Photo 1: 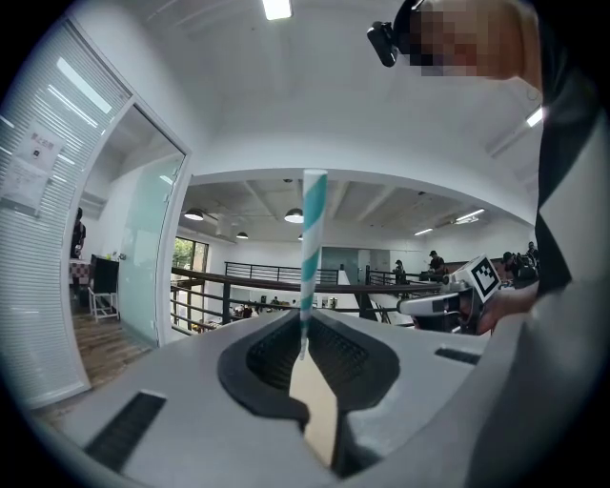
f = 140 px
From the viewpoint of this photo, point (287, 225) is 7.0 m away.
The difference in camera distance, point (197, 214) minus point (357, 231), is -3.9 m.
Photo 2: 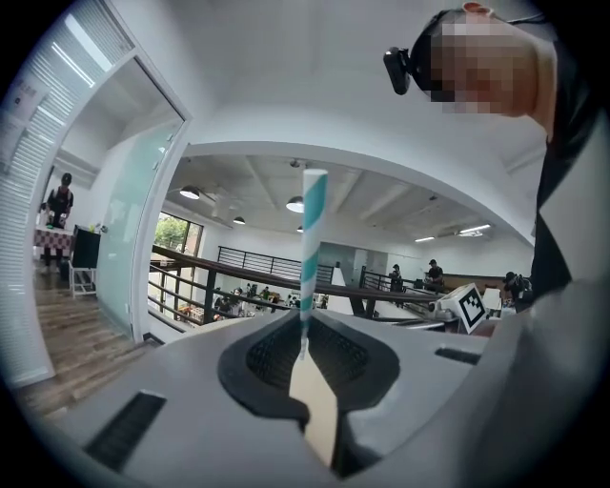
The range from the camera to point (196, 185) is 3.6 m.
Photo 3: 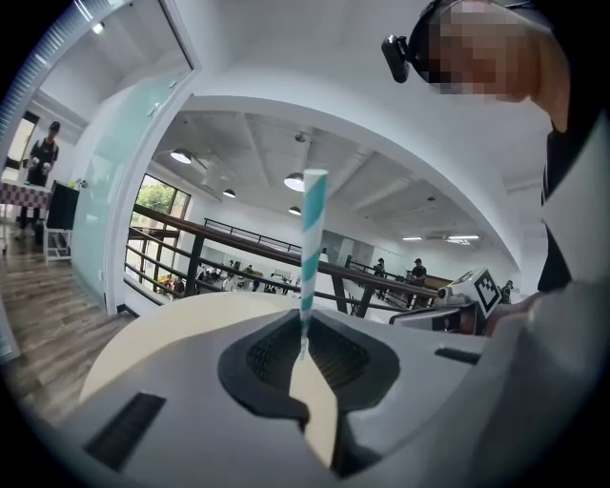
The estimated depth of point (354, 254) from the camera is 7.0 m.
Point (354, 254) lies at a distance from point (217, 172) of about 6.7 m.
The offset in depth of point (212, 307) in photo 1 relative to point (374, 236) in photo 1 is -1.3 m.
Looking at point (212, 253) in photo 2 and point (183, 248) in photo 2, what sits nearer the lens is point (183, 248) in photo 2.
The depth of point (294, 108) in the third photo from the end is 1.5 m.
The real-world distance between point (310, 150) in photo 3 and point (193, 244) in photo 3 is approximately 3.8 m.
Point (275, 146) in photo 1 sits 1.4 m from the camera.
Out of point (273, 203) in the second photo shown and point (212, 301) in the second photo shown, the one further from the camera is point (273, 203) in the second photo shown.
